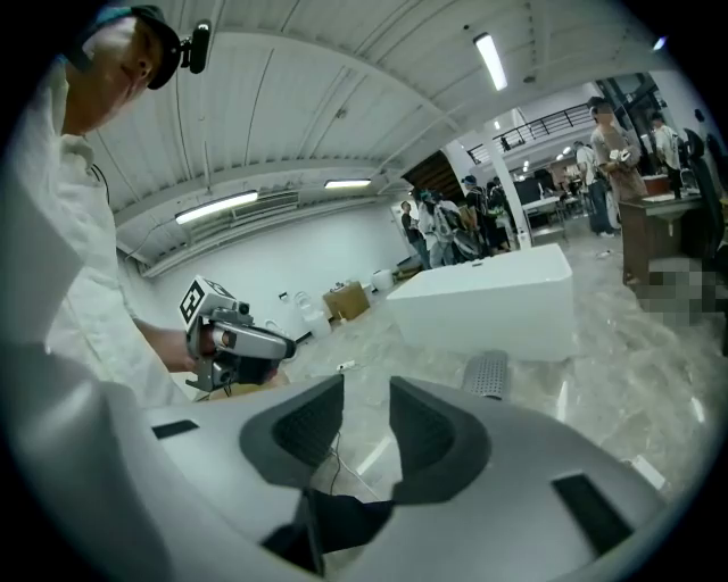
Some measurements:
Tell me if the surface at (216,207) is farther away than the mat at (488,372). Format: JSON
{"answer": true}
I'm trying to figure out how much farther back the surface at (261,242) is than the surface at (513,271). Any idea in meters? Format: JSON
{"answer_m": 2.09}
For this image, determine the depth of the surface at (502,291). Report lengths in meters. Format: JSON
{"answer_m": 0.84}
distance camera the surface at (327,143)
Report lengths in meters. Format: JSON
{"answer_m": 2.07}
What depth would a depth sensor at the camera report for the surface at (284,289) in meters? Format: JSON
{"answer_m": 3.22}
